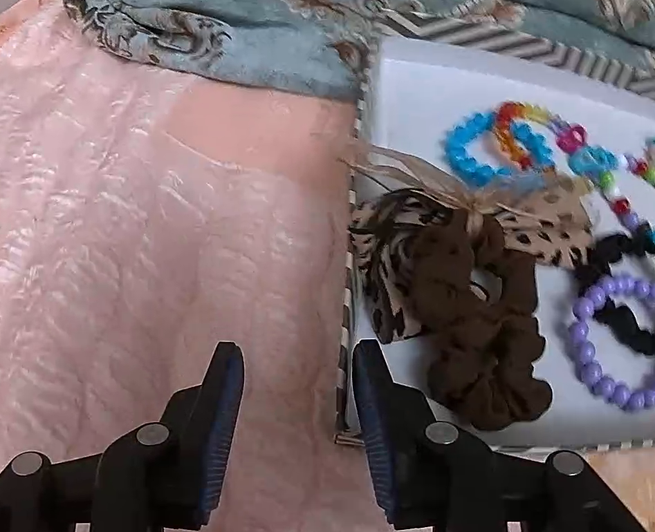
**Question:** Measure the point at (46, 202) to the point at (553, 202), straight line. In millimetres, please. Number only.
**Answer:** 248

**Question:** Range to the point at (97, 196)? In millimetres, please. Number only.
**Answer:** 165

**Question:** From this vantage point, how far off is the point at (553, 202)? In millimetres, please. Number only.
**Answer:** 170

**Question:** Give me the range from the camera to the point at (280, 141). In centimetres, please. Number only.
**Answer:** 20.9

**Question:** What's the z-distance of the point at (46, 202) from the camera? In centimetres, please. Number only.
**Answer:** 18.5

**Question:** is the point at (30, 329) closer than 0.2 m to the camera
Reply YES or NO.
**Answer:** YES

